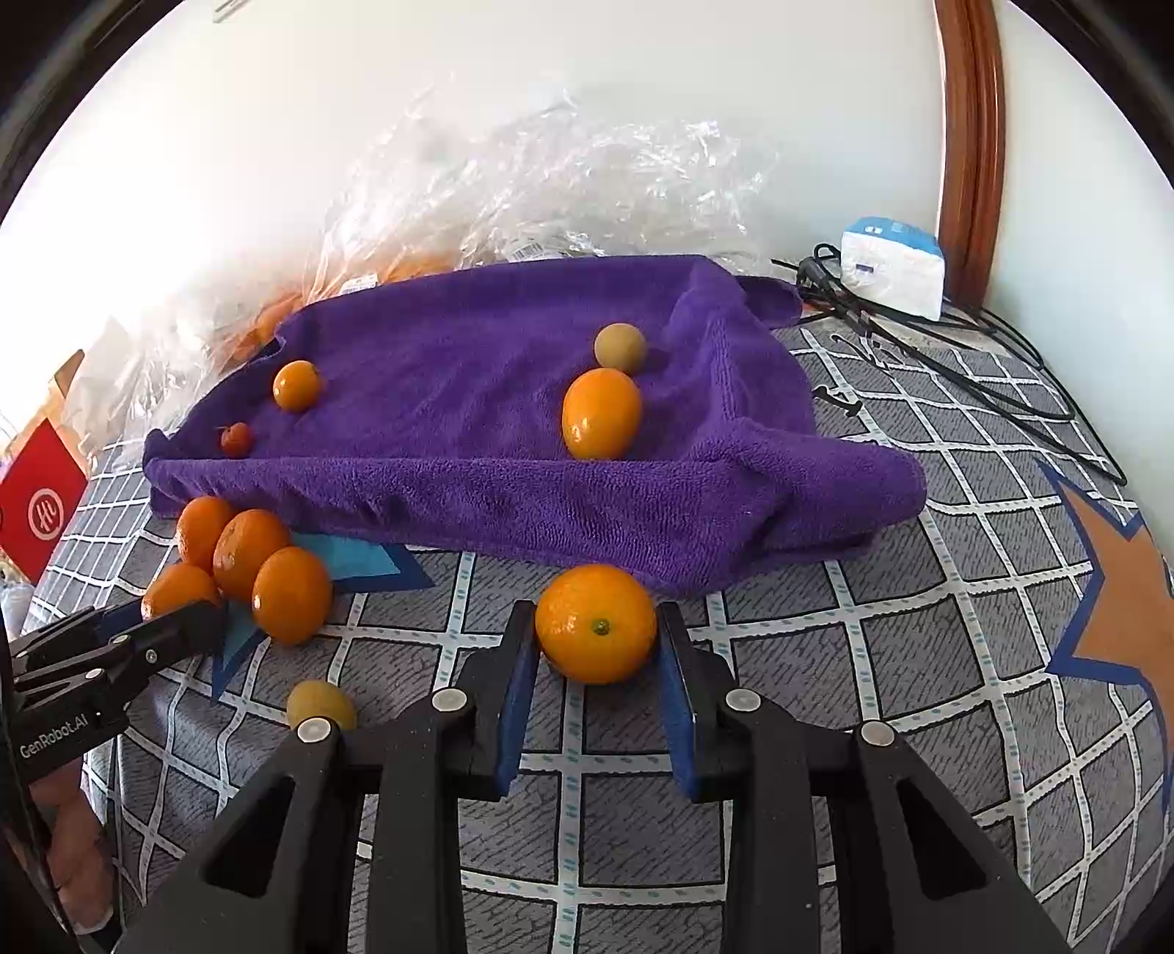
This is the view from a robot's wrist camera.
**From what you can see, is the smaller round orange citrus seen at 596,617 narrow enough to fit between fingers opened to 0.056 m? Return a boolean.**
True

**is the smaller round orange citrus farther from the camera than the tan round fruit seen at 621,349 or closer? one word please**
closer

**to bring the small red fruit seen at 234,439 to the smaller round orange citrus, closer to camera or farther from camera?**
closer

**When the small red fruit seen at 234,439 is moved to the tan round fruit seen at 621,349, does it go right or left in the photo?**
right

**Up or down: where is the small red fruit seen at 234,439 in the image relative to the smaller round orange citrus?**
up

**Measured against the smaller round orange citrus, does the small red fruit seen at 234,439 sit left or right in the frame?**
left

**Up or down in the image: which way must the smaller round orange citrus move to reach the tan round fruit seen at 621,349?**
up

